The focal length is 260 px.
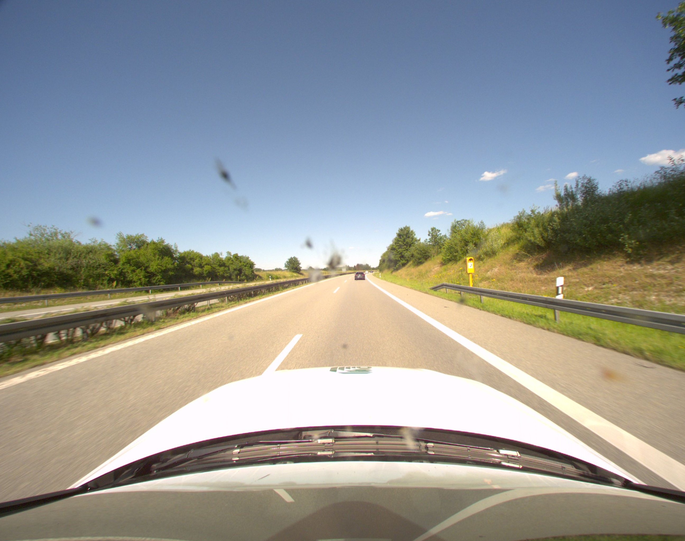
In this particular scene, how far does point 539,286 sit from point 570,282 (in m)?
1.44

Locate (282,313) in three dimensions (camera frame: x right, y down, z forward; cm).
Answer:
(-236, 161, 935)

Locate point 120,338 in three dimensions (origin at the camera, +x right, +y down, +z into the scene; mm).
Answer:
(-5413, 1643, 6114)

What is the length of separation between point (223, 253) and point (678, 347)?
2195 inches

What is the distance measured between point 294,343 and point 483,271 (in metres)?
19.6

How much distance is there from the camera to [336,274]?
72.3 metres

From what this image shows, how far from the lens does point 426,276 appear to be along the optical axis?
33.3m

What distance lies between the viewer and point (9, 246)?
1919cm

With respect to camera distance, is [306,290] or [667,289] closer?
[667,289]

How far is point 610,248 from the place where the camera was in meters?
11.8

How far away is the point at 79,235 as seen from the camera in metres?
24.7

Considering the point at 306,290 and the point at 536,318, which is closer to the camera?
the point at 536,318

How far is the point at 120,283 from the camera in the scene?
25578 mm

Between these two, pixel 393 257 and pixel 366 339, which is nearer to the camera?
pixel 366 339

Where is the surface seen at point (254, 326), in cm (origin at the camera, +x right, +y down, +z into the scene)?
(-264, 162, 726)

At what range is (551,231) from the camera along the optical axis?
16.4m

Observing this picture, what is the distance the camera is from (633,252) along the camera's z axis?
10.5 meters

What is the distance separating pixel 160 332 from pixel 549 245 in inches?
799

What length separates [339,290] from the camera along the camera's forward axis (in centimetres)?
1958

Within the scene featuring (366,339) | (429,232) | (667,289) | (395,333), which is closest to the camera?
(366,339)

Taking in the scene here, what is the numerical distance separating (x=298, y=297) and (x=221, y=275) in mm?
35966

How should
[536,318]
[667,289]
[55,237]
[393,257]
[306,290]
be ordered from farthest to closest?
[393,257] → [55,237] → [306,290] → [667,289] → [536,318]

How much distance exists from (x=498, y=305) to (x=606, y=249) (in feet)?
24.4
